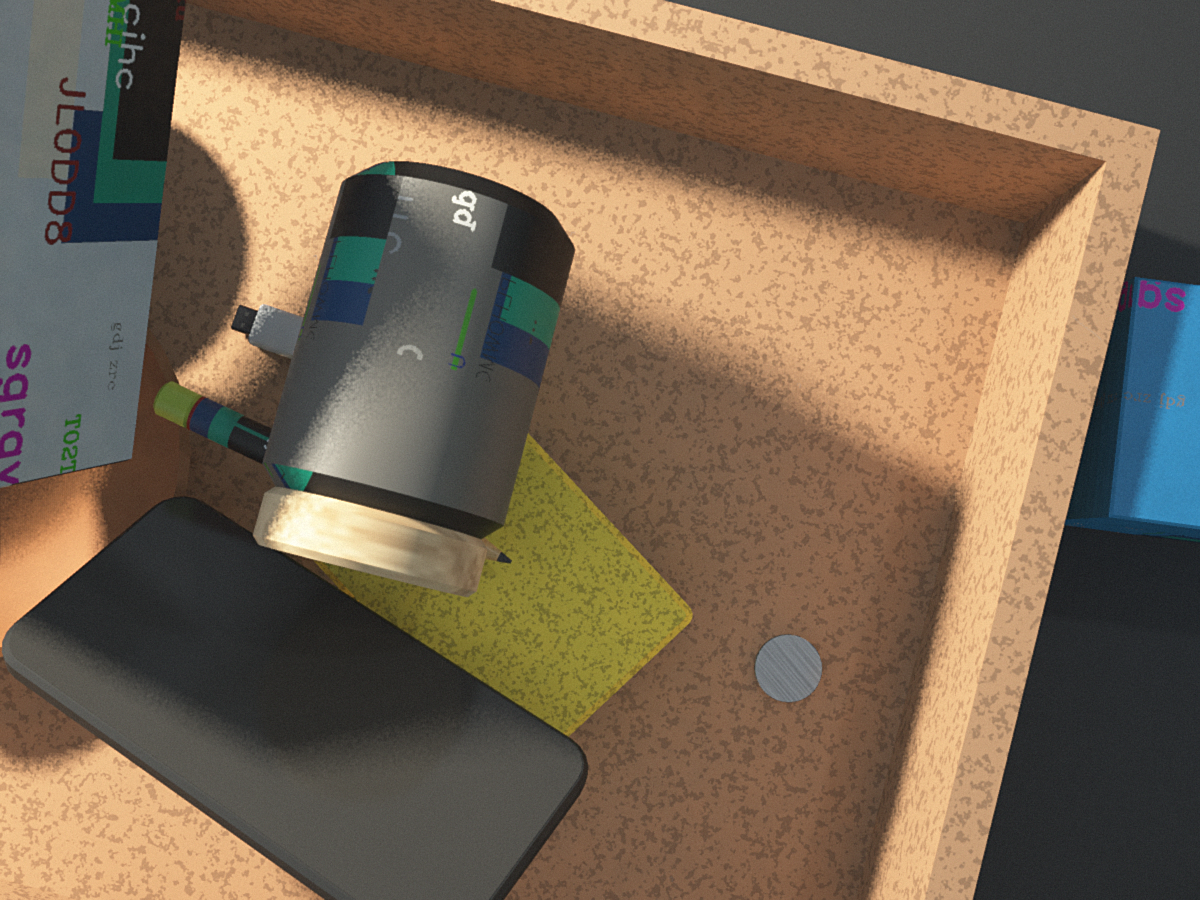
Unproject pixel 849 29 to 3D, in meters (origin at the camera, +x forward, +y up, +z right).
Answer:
(0.453, 0.134, 0.080)

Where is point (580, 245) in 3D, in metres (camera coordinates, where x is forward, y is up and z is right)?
(0.445, 0.064, -0.006)

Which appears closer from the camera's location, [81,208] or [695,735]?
[81,208]

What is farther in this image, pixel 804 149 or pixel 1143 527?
pixel 804 149

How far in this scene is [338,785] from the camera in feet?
1.180

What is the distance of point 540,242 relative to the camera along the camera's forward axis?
351 mm

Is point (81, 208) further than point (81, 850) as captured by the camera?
No

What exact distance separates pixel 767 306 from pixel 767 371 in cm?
2.0

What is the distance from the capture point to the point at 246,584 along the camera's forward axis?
0.395 metres

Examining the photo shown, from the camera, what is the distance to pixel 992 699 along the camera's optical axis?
0.364 m

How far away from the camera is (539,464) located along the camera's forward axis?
1.344 feet

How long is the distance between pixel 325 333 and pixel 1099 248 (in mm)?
201

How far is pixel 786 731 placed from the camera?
1.426 feet

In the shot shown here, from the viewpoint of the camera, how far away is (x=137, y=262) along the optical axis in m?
0.349

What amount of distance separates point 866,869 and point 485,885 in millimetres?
136

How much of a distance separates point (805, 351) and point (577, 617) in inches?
4.40

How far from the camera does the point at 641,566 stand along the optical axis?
0.408 m

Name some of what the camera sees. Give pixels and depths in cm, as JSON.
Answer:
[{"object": "coin", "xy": [788, 668], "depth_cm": 43.4}, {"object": "plug", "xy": [269, 328], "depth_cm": 43.5}]
